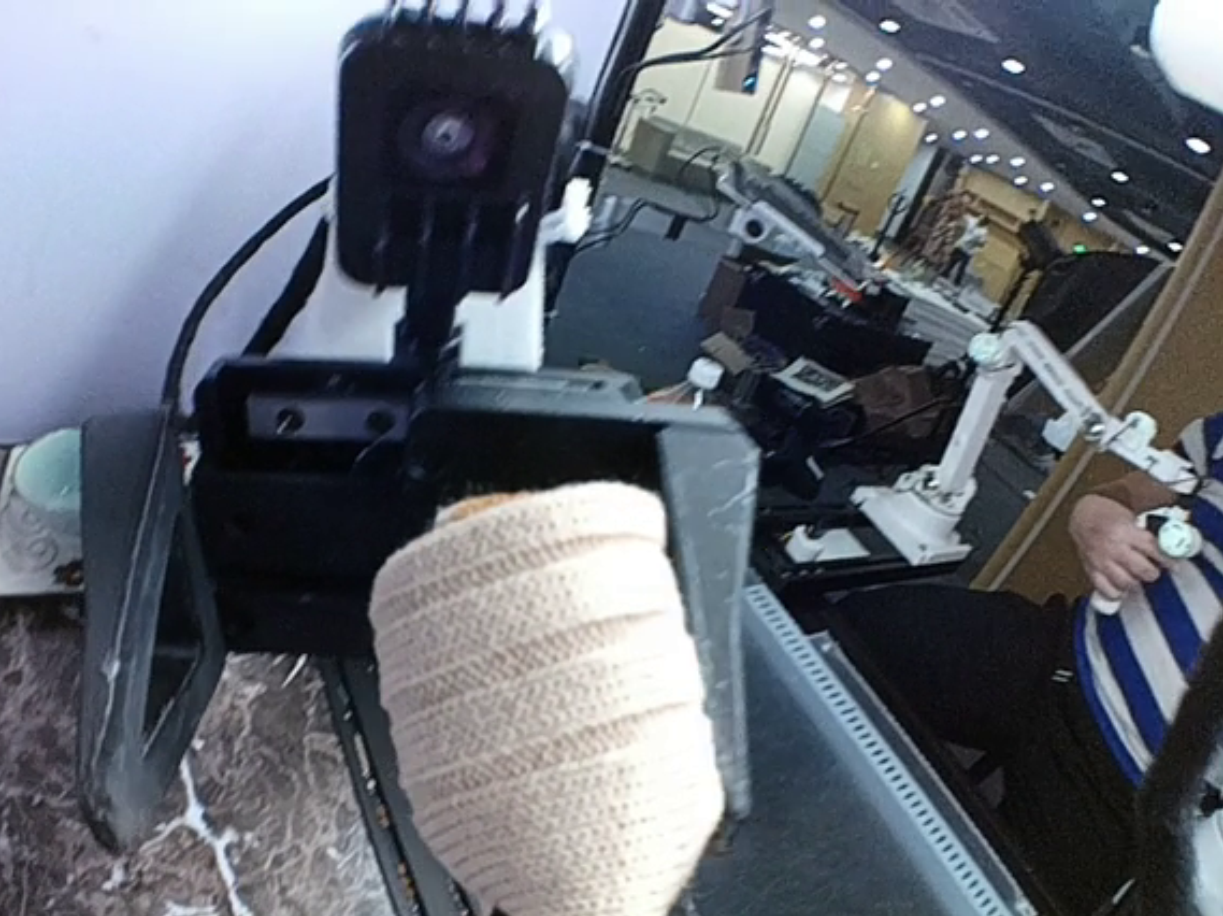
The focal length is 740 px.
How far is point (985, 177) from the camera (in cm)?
371.8
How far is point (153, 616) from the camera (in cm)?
10.8
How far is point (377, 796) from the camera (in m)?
0.472
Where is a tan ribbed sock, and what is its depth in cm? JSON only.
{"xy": [536, 650], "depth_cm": 7.9}
